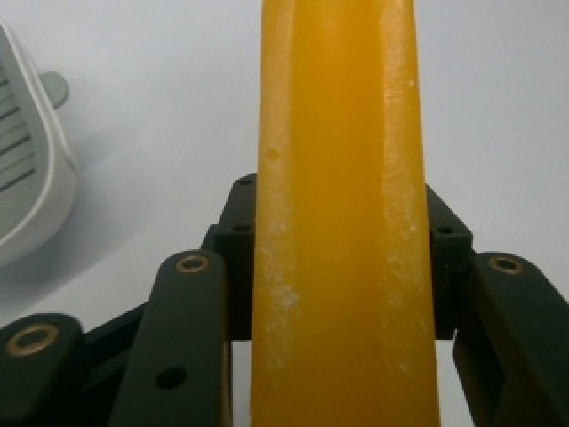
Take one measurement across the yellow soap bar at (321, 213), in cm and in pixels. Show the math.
Real span: about 3.2 cm
Edge pixels: (258, 213), (425, 213)
Apparent span = 425 - 258 = 167 px
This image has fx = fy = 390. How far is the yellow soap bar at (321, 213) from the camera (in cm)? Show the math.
Depth = focal length * real span / apparent span = 390 * 3.2 / 167 = 7.5 cm
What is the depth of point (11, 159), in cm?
17.0
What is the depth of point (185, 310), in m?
0.06
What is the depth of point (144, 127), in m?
0.23
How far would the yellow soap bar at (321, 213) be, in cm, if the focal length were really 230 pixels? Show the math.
Depth = focal length * real span / apparent span = 230 * 3.2 / 167 = 4.4 cm
